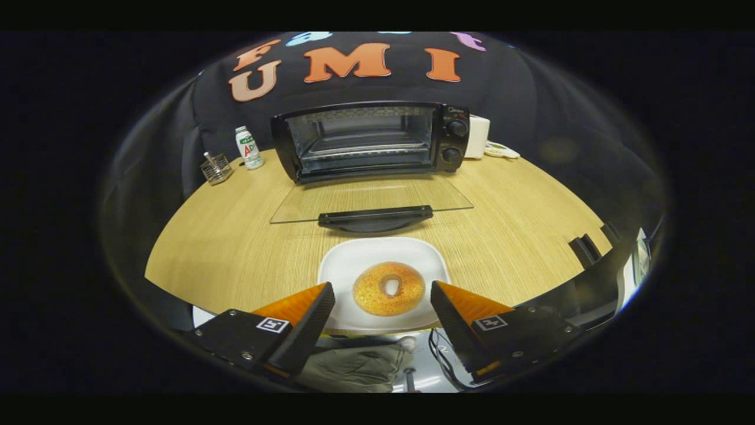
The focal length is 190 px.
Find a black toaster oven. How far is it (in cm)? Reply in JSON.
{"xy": [381, 151], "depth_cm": 37.7}
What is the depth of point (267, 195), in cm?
40.1
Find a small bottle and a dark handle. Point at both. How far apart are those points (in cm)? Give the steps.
Small bottle: pixel (245, 140), depth ~ 46.2 cm
Dark handle: pixel (389, 219), depth ~ 26.2 cm
Offset in the image plane ~ 55.2 cm
Depth offset = 46.2 - 26.2 = 20.0 cm
Distance = sqrt(offset in the image plane**2 + depth offset**2) = sqrt(55.2**2 + 20.0**2) = 58.7 cm
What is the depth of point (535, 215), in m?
0.303
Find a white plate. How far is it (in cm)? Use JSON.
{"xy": [355, 254], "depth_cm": 25.4}
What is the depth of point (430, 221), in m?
0.309
